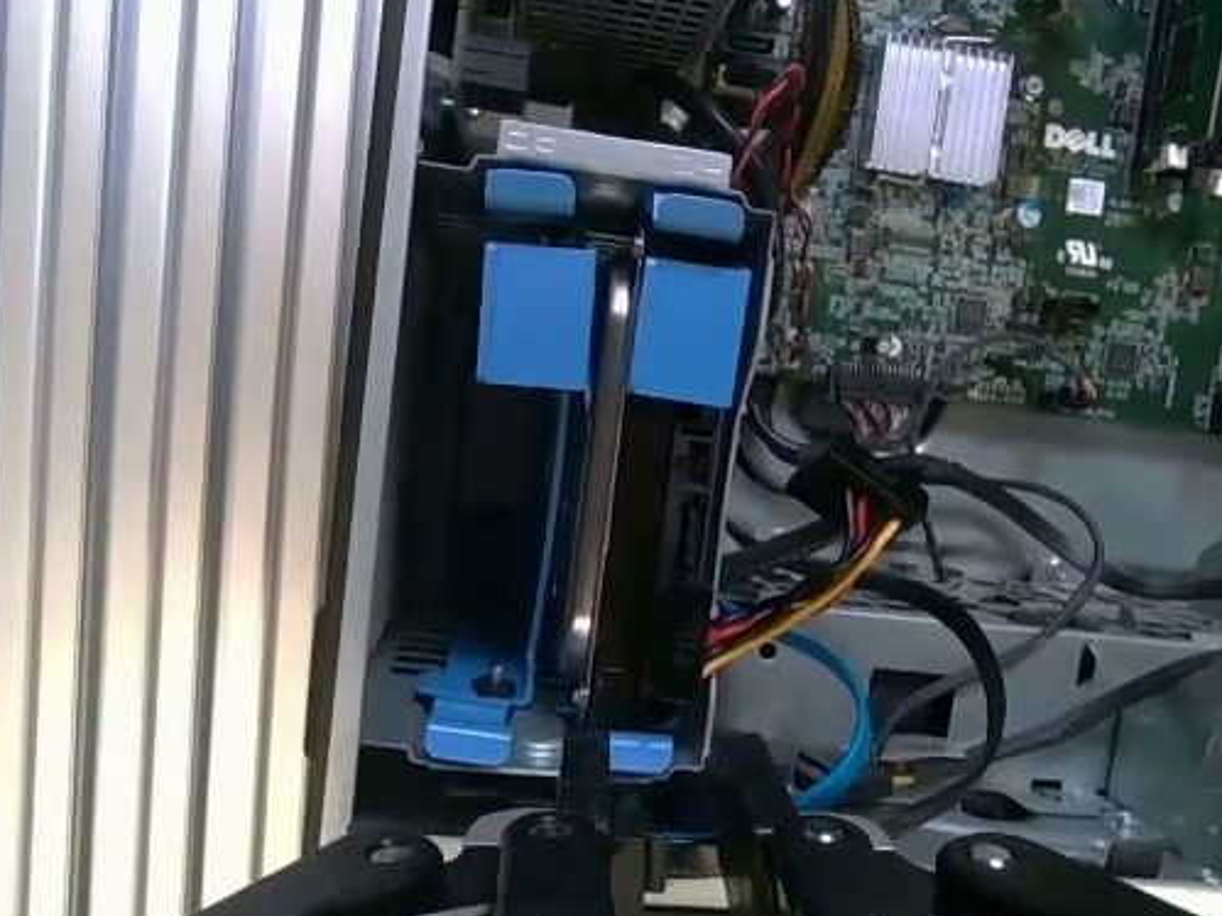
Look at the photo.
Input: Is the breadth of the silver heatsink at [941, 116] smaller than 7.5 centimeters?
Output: Yes.
